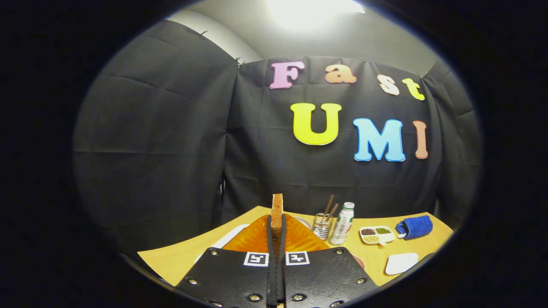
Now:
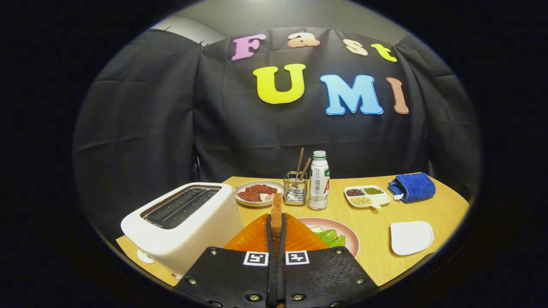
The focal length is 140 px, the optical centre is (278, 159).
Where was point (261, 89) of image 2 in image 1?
[297, 127]
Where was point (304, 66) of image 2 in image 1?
[340, 106]
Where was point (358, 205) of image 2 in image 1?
[369, 242]
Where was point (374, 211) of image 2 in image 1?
[380, 247]
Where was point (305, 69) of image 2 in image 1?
[340, 111]
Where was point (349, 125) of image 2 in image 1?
[373, 171]
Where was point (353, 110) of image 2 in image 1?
[379, 157]
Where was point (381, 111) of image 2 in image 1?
[403, 158]
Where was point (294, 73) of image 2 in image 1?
[330, 114]
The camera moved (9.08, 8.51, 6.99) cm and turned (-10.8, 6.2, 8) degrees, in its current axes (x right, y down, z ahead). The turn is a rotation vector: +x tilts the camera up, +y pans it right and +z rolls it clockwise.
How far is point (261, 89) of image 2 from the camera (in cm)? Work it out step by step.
In image 1: (297, 127)
Lens distortion: too large to triangulate
Estimated depth ≈ 75.8 cm
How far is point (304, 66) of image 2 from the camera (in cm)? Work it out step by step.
In image 1: (340, 106)
Lens distortion: too large to triangulate
Estimated depth ≈ 68.4 cm
